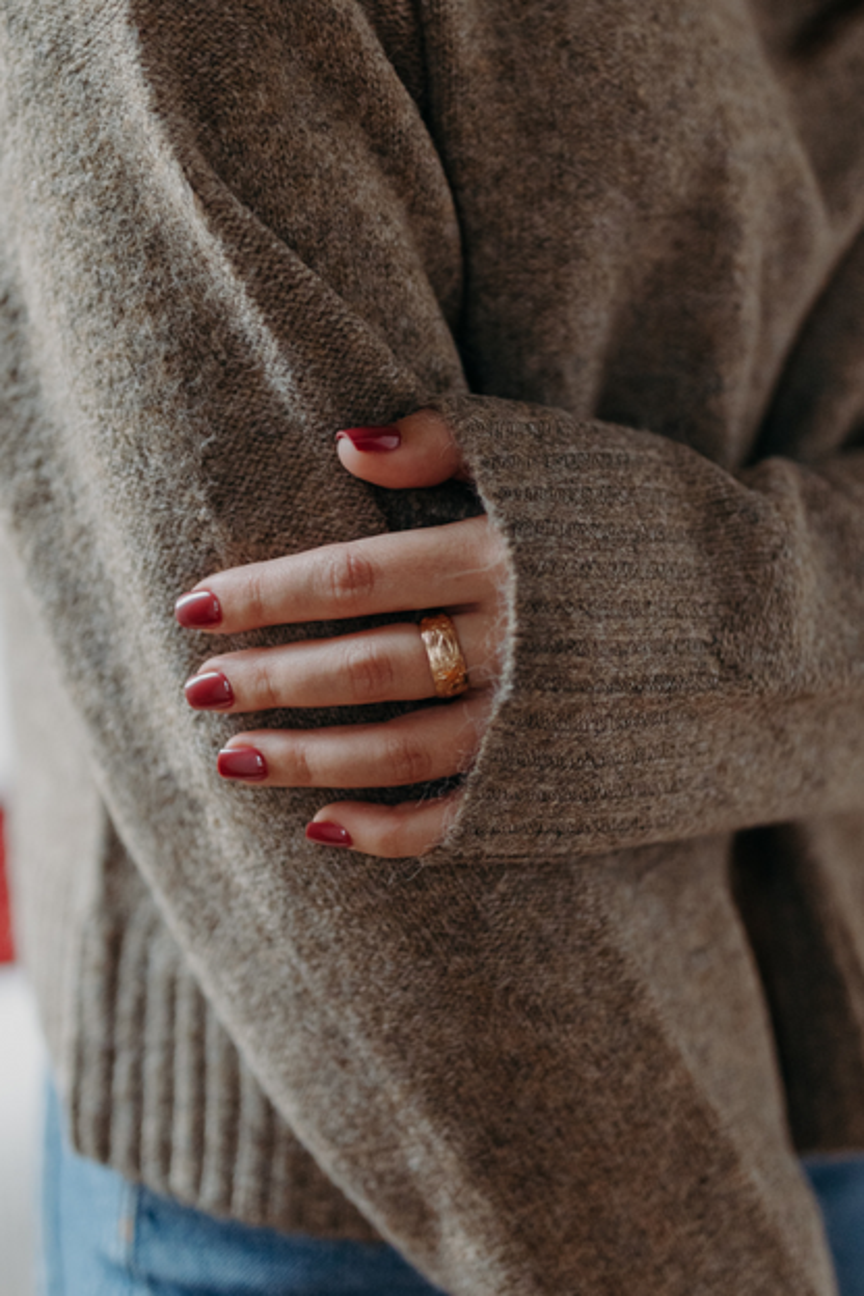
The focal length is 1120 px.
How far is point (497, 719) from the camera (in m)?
0.250
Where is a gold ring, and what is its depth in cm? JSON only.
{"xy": [443, 655], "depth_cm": 25.8}
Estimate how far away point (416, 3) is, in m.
0.264
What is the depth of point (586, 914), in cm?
27.9
